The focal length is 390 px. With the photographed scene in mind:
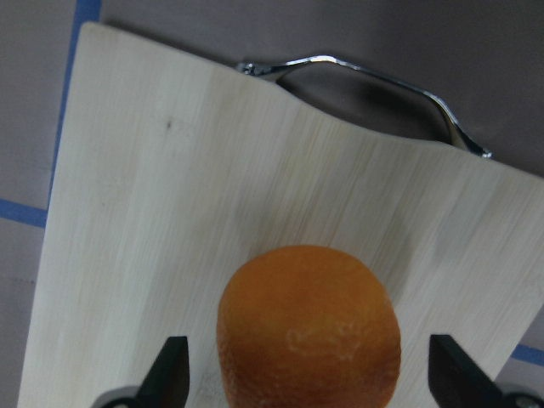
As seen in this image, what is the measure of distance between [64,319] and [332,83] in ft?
0.539

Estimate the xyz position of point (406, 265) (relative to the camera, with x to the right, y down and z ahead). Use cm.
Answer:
(6.0, 2.9, 18.0)

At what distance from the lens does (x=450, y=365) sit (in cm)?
12.8

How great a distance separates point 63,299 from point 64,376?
4.6 cm

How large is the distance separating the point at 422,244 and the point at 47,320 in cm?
18.0

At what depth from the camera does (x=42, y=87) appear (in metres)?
0.159

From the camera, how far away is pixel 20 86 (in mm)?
160

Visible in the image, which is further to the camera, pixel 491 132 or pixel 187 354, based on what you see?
pixel 491 132

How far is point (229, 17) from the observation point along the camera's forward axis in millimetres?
151

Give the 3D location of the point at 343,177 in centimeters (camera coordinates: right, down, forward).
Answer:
(2.9, -1.1, 16.6)

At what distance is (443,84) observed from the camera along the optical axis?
16.0cm

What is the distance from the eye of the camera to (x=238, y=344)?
13.3cm

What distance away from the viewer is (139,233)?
0.566ft

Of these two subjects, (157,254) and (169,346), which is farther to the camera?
(157,254)

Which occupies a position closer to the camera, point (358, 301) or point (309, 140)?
point (358, 301)

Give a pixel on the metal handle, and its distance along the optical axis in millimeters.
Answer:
(324, 59), 156 millimeters

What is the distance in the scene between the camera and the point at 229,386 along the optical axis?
135 millimetres

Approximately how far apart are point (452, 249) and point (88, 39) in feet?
0.571
